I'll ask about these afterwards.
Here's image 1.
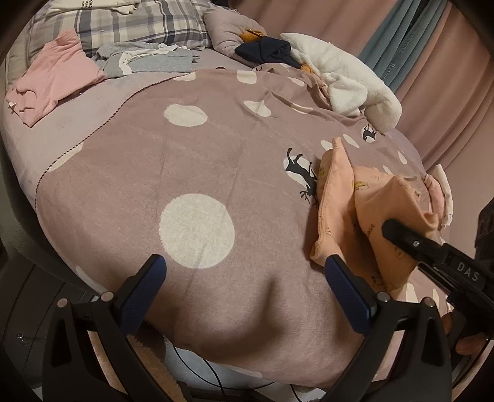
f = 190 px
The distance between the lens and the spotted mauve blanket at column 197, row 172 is 7.6 inches.
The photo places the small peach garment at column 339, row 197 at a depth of 8.6 inches.
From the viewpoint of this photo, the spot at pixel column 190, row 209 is 6.4 inches away.
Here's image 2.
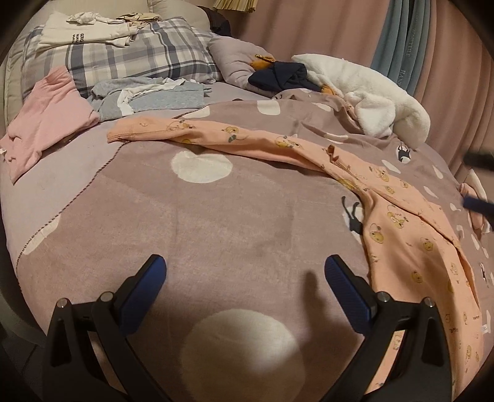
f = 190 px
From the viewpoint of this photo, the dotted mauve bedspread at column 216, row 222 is 5.5 inches away.
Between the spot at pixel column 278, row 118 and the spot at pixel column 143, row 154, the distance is 11.9 inches.
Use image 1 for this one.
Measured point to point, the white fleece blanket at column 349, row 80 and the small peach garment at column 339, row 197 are 23.0 inches apart.
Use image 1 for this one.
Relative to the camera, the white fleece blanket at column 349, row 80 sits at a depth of 20.2 inches.
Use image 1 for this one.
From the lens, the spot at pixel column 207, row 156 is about 8.4 inches away.
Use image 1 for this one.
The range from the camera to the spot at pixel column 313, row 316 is 5.8 inches.
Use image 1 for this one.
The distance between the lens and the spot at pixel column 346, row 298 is 3.1 inches.
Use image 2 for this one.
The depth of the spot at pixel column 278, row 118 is 15.2 inches.
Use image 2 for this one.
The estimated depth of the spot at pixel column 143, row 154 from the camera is 7.3 inches.
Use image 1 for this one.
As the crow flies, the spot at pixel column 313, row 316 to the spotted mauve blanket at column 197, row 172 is 7.3 inches.
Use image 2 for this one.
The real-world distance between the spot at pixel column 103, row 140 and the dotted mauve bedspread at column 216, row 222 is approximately 8.0 inches.
